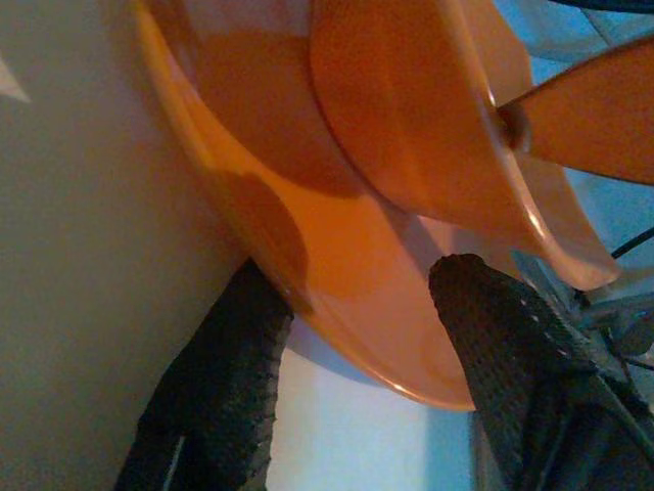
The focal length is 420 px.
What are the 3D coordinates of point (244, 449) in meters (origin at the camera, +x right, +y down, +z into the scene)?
(-0.013, 0.030, 0.061)

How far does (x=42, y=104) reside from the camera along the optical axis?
0.256ft

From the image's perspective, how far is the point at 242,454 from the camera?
0.060m

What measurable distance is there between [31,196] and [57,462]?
0.044m

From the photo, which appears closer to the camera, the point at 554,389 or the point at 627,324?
the point at 554,389

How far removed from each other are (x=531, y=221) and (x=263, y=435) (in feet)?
0.269

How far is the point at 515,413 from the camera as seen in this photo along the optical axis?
0.215ft

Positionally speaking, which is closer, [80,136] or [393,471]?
[80,136]

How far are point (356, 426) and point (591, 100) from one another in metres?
0.098

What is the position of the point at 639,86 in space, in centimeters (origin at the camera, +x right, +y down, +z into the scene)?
(6.5, -3.4, 8.7)

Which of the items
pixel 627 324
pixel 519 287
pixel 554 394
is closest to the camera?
pixel 554 394

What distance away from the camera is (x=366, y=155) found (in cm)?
13.1

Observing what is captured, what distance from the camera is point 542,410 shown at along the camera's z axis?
2.41 inches

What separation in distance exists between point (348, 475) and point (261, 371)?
50 millimetres

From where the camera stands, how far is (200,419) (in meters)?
0.060

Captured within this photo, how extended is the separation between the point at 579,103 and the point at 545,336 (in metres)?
0.061

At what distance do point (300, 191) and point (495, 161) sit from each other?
52mm

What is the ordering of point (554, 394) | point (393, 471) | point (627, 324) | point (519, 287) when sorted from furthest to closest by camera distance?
point (627, 324)
point (393, 471)
point (519, 287)
point (554, 394)

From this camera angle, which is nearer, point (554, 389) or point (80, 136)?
point (554, 389)

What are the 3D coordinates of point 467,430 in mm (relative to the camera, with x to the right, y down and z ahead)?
(51, 68, 154)

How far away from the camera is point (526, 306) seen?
0.073m

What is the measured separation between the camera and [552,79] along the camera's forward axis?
0.315 ft

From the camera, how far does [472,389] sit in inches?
3.11
